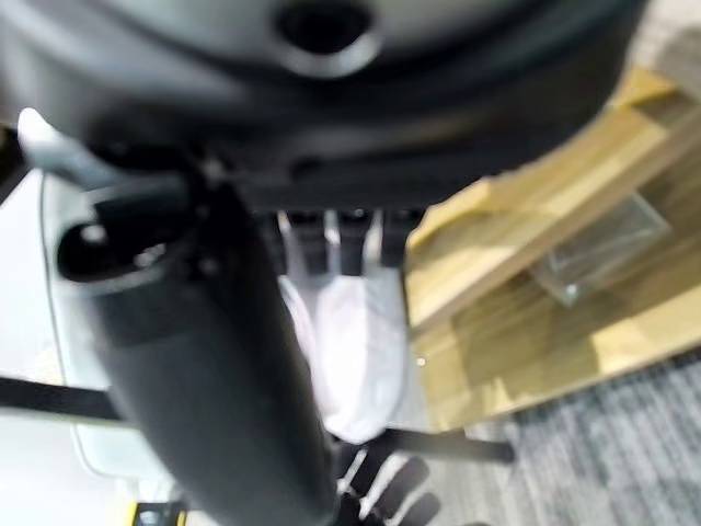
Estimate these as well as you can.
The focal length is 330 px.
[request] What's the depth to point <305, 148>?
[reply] About 50 millimeters.
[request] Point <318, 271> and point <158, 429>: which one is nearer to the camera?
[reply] Point <158, 429>.
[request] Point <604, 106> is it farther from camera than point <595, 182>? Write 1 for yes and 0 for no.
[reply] 0
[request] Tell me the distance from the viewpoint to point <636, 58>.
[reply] About 108 millimeters.
